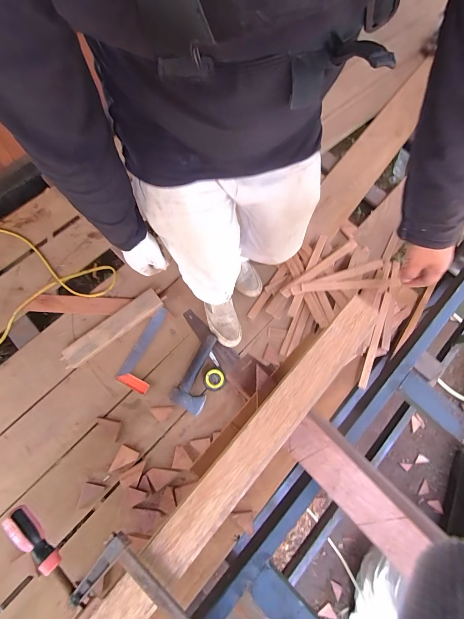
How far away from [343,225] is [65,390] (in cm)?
129.1

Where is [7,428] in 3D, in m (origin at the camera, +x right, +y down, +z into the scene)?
(-0.747, 0.395, 0.909)

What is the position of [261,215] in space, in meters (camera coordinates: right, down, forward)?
(0.068, -0.214, 0.623)

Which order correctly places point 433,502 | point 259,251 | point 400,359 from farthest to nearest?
point 433,502 → point 259,251 → point 400,359

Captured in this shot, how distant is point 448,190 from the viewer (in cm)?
37.1

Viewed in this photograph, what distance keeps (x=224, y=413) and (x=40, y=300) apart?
0.824 m

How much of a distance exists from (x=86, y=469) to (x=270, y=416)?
0.743m

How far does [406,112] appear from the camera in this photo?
1353 millimetres

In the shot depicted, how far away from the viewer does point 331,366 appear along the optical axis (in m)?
0.471

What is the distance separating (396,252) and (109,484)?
1.368 metres

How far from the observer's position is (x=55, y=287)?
1079 millimetres

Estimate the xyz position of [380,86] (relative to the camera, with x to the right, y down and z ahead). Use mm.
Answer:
(741, -1111, 1367)

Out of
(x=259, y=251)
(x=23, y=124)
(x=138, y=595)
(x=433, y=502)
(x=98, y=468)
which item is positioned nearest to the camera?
(x=23, y=124)

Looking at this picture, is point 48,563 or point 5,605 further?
point 5,605

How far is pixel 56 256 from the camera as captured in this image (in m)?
1.128

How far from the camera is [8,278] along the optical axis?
1070 mm

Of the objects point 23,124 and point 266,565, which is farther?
point 266,565

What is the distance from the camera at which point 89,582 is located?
37.4 cm

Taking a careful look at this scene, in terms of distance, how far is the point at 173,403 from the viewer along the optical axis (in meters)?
0.946

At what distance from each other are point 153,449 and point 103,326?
46.0cm

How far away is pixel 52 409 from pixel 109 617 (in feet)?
2.368

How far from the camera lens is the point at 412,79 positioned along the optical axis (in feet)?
4.389

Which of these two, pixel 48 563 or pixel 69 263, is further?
pixel 69 263
